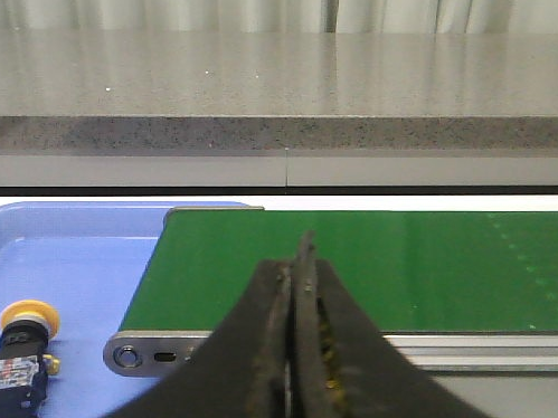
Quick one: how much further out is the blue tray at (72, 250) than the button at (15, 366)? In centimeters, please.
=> around 17.1cm
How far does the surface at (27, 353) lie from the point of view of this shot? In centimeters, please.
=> around 35.7cm
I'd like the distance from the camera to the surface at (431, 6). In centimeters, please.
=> around 112.2cm
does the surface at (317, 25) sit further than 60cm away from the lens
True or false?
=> true
